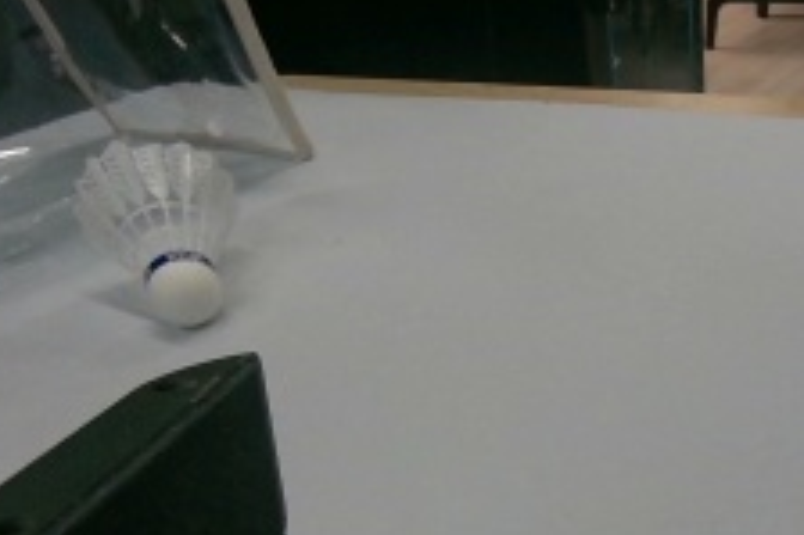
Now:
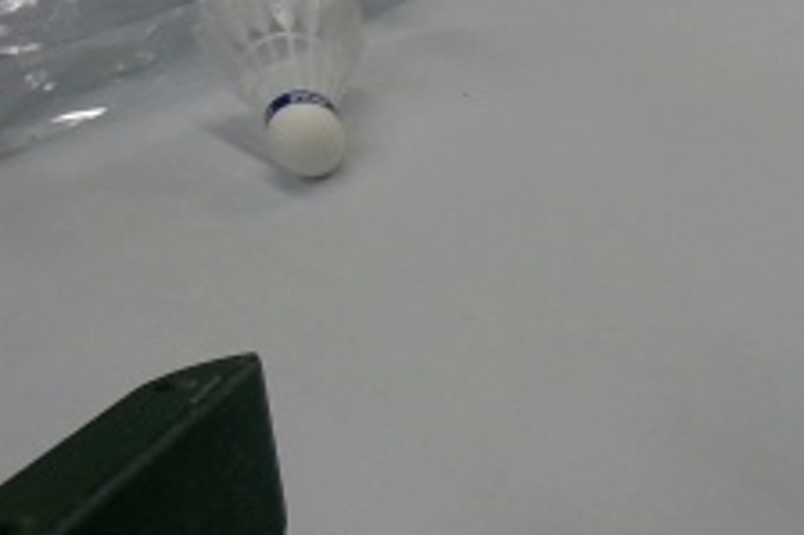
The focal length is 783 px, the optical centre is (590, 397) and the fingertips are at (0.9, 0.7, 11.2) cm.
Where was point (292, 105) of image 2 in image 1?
[169, 264]
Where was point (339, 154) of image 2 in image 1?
[217, 303]
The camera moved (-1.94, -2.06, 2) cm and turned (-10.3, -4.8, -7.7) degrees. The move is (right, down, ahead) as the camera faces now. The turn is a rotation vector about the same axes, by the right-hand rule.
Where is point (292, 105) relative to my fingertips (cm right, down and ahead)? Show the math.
Match in image 1: (169, 264)
Lens distortion: small
Without the rotation = (169, 264) rotated by (10.3, 4.8, 7.7) degrees = (261, 69)
Disparity in y = 69 − 105 = -36 px
Pixels from centre = 69 − 397 = -328 px
Depth = (focal length × move down − pixels from centre × move ahead) / disparity = (783 × (-2.06) − (-328) × 2) / (-36) = (-1612.98 − (-656)) / (-36) = -956.98 / (-36) = 26.6 cm
Right of the camera ≈ -10.2 cm
Down from the camera ≈ -10.0 cm
From the fingertips = (right, down, depth) − fingertips = (-10.2, -10.0, 26.6) − (0.9, 0.7, 11.2) = (-11.1, -10.7, 15.4) cm
Would the fingertips close on that exact spot? no
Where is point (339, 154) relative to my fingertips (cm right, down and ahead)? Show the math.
Match in image 1: (217, 303)
Lens distortion: small
Without the rotation = (217, 303) rotated by (10.3, 4.8, 7.7) degrees = (306, 116)
Disparity in y = 116 − 154 = -38 px
Pixels from centre = 116 − 397 = -281 px
Depth = (focal length × move down − pixels from centre × move ahead) / disparity = (783 × (-2.06) − (-281) × 2) / (-38) = (-1612.98 − (-562)) / (-38) = -1050.98 / (-38) = 27.7 cm
Right of the camera = (x − centre x) × depth / focal length = (339 − 590) × 27.7 / 783 = -8.9 cm
Down from the camera = (y − centre y) × depth / focal length = (154 − 397) × 27.7 / 783 = -8.6 cm
From the fingertips = (right, down, depth) − fingertips = (-8.9, -8.6, 27.7) − (0.9, 0.7, 11.2) = (-9.8, -9.3, 16.5) cm
Would the fingertips close on that exact spot? no
